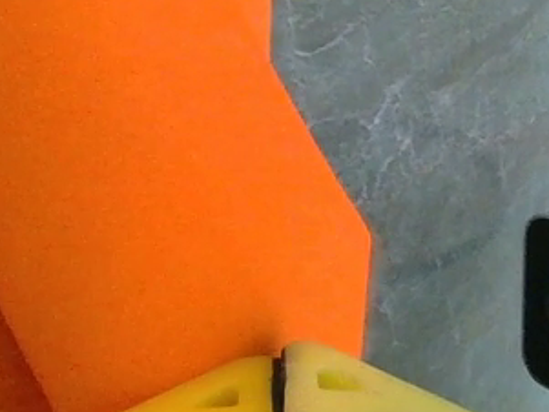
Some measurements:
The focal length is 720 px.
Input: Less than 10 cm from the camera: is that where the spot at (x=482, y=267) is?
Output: no
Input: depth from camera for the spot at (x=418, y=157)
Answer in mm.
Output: 164
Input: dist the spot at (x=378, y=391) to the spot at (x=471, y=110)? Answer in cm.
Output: 12.0
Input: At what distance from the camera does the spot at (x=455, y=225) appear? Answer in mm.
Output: 189
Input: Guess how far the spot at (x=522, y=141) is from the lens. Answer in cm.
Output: 22.0
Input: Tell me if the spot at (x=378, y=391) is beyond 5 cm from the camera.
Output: yes
